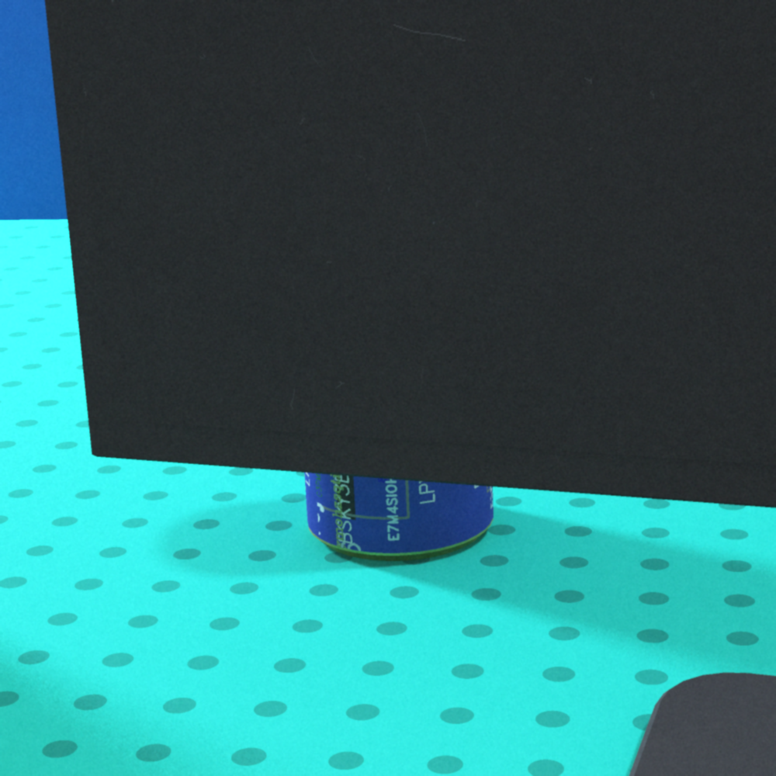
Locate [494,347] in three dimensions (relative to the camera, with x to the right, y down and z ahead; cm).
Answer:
(2.7, -1.0, 44.7)

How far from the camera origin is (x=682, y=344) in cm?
43.1

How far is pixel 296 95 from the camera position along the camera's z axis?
1.452 ft

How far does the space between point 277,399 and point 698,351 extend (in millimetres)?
114

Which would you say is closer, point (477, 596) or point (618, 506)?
point (477, 596)

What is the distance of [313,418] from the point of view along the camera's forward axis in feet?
1.541

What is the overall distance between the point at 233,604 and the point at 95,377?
0.567 feet

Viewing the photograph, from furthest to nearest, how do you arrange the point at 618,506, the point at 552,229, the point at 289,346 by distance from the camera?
the point at 618,506 → the point at 289,346 → the point at 552,229

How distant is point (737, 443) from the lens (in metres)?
0.435

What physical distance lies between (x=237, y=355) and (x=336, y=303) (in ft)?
0.109

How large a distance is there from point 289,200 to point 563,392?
8.6 cm

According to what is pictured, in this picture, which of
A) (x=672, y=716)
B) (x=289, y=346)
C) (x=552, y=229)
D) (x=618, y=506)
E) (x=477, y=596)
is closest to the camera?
(x=552, y=229)

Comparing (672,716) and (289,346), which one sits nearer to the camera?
(289,346)

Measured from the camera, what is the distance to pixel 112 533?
0.707m

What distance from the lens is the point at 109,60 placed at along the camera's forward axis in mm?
456

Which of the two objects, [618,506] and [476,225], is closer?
[476,225]

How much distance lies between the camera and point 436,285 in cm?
44.7

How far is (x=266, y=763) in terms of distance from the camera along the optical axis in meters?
0.529

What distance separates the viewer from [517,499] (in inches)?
28.46

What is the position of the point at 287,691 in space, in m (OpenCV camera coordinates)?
(-0.033, 0.099, 0.572)

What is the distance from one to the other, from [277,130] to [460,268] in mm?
59

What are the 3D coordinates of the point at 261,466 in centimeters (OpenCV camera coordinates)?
(-3.5, 2.2, 48.0)

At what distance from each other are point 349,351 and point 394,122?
2.45 inches
